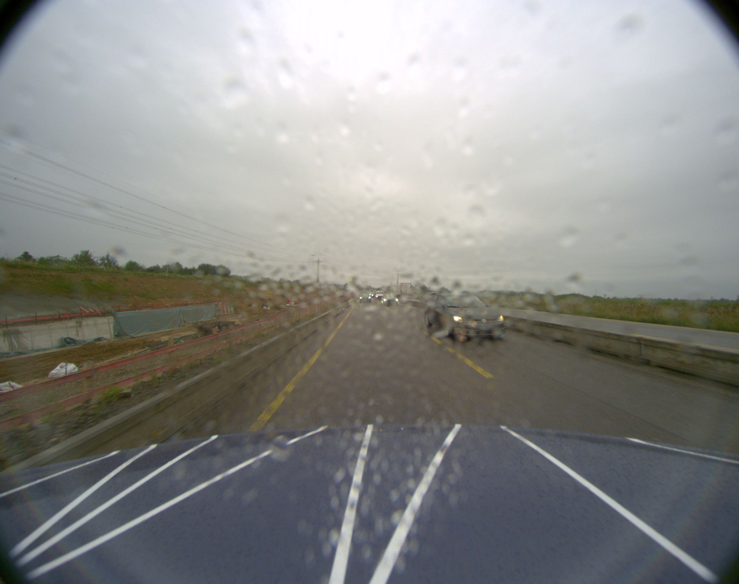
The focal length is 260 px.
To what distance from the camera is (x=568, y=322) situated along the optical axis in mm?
12849

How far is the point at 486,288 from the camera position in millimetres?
30093

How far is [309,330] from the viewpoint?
968 centimetres

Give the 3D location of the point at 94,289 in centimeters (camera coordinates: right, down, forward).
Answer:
(-3463, -65, 3254)

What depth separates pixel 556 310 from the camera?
738 inches

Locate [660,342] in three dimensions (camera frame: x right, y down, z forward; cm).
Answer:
(859, 142, 769)

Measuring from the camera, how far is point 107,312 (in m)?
29.5

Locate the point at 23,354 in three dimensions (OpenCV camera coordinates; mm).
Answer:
(-28715, 4894, 21456)

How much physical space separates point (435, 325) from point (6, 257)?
47.3 m

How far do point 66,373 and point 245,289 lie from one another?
5674cm

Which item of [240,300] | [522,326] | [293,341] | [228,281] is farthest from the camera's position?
[228,281]

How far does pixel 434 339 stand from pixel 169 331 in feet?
130

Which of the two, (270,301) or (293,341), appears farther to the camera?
(270,301)

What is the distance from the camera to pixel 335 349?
7755mm

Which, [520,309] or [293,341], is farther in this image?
[520,309]

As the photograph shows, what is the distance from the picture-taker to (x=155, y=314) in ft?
116

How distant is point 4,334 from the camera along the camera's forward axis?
2083 cm

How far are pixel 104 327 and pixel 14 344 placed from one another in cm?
715

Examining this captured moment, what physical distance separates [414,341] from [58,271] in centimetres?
4590

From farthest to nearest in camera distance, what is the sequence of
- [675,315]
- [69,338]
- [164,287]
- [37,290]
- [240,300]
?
[240,300] → [164,287] → [37,290] → [69,338] → [675,315]

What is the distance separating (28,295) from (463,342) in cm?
4142

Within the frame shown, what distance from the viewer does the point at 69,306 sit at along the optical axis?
91.8ft

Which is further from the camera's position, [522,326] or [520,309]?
[520,309]
